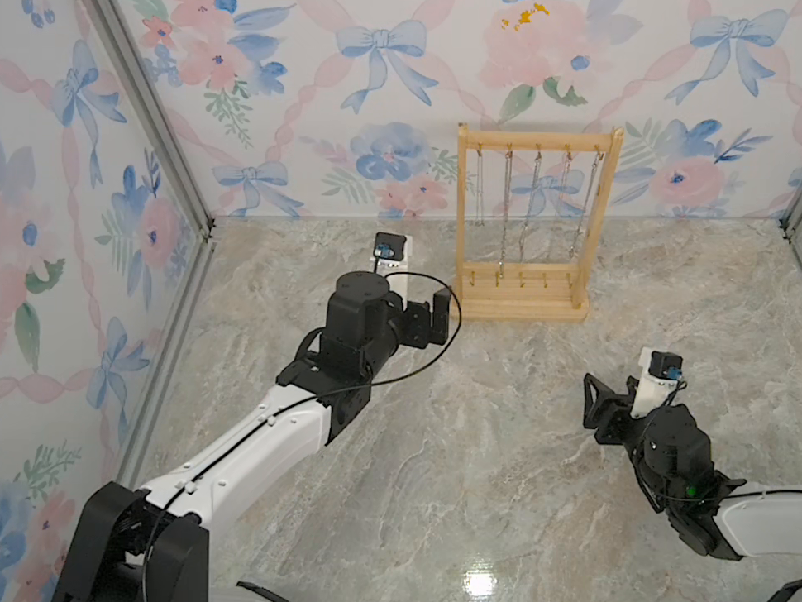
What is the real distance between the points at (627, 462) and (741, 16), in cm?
70.4
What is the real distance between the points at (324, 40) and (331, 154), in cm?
22.6
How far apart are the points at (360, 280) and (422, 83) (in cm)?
50.7
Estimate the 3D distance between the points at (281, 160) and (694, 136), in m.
0.761
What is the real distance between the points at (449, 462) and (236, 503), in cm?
47.6
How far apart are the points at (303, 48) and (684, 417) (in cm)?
78.9
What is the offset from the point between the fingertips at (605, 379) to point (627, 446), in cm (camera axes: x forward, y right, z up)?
-11.1, 0.3, -6.9
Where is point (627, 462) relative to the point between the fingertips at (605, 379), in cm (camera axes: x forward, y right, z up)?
2.5, 3.8, -12.9
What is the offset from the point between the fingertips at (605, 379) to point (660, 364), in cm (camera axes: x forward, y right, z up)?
-13.2, 3.7, 3.9
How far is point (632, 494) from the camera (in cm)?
89.5
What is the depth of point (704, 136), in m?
1.122
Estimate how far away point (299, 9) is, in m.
0.939
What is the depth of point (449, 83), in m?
1.040
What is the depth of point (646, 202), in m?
1.238
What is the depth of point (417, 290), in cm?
112.2
